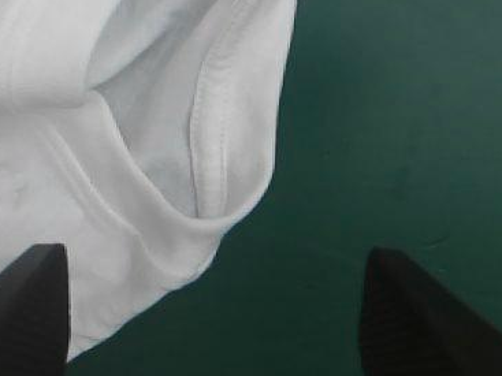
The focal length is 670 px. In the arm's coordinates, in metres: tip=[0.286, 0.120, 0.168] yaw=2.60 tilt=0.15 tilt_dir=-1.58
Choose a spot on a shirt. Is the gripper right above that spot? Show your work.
Shirt: at (181, 82)
Where the gripper would land: (232, 161)
Error right in the image ≈ -0.016 m
Error up in the image ≈ 0.023 m
Image right, in the arm's axes = (cos(yaw), sin(yaw)) = (cos(2.60), sin(2.60)) = (-0.857, 0.516)
Image up, in the arm's axes = (-sin(yaw), cos(yaw)) = (-0.516, -0.857)
Move = error right × image right + error up × image up = -0.016 × (-0.857, 0.516) + 0.023 × (-0.516, -0.857) = (0.002, -0.028) m
Goal = tip + move = (0.286, 0.120) + (0.002, -0.028) = (0.288, 0.092) m
Distance to move = √(0.002² + (-0.028)²) = 0.028 m
Lined up (within 0.02 m)? 0.028 ≥ 0.02, so no
